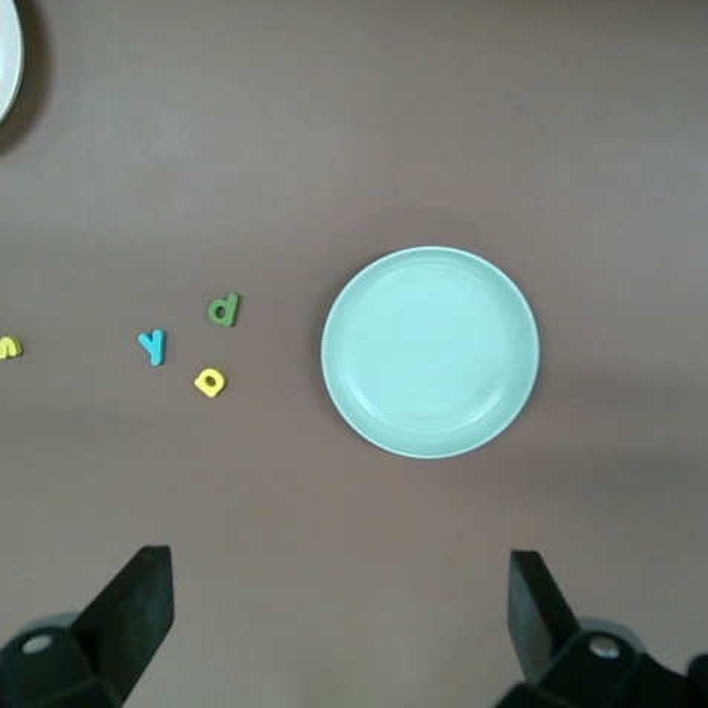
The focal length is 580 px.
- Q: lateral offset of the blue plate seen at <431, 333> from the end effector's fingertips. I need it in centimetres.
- 6cm to the right
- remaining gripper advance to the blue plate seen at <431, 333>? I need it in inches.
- 15in
